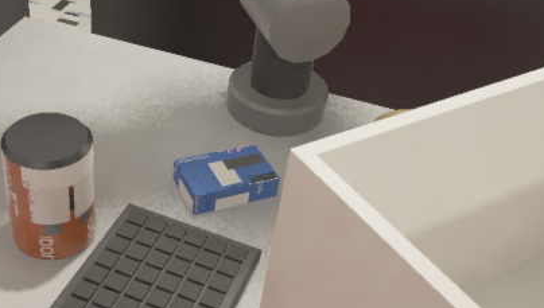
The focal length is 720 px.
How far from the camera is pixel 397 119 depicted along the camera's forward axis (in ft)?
1.464

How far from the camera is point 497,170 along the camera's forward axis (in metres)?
0.546

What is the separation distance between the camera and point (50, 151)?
1.798 ft

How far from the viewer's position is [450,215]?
1.797 ft

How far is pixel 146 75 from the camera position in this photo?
2.787 feet

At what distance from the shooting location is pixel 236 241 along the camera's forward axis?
2.085 feet

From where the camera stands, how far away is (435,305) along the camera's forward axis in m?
0.345

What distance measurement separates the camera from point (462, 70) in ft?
3.461

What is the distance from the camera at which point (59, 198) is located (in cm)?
56.0
